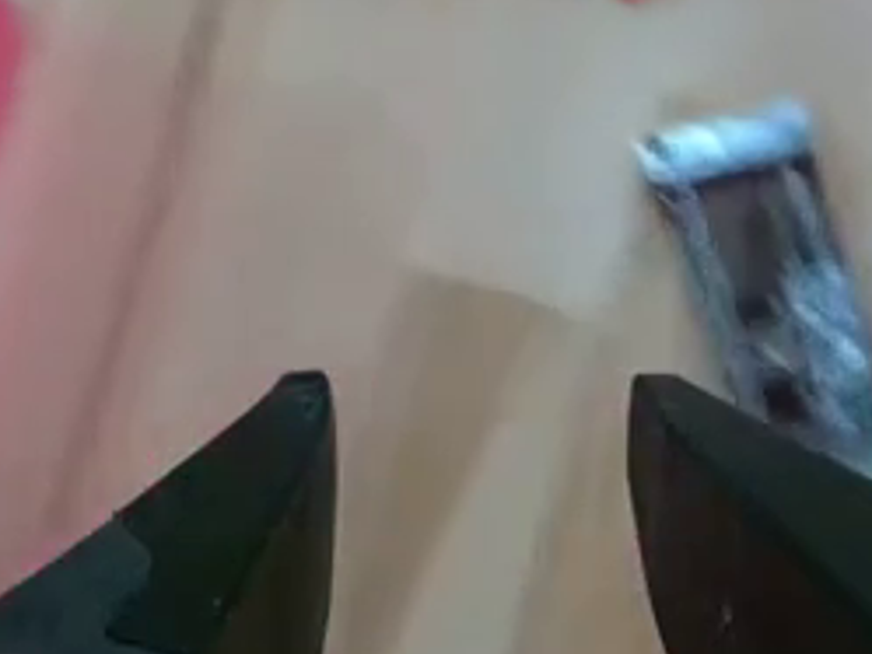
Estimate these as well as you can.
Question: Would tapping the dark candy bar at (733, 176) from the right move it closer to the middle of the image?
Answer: yes

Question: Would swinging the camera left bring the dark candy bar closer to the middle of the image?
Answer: no

